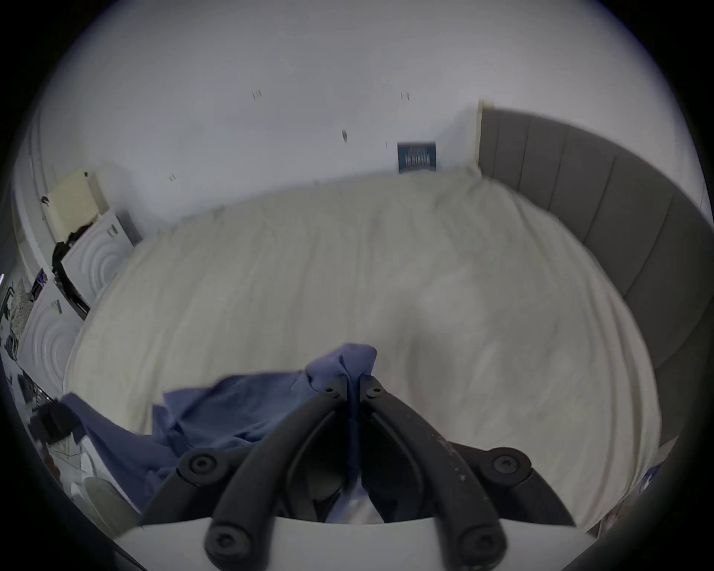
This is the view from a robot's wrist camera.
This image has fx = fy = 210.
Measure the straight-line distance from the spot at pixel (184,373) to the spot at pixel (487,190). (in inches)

35.6 in

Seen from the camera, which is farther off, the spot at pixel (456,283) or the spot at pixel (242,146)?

the spot at pixel (242,146)

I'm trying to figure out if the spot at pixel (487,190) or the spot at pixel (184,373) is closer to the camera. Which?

the spot at pixel (184,373)

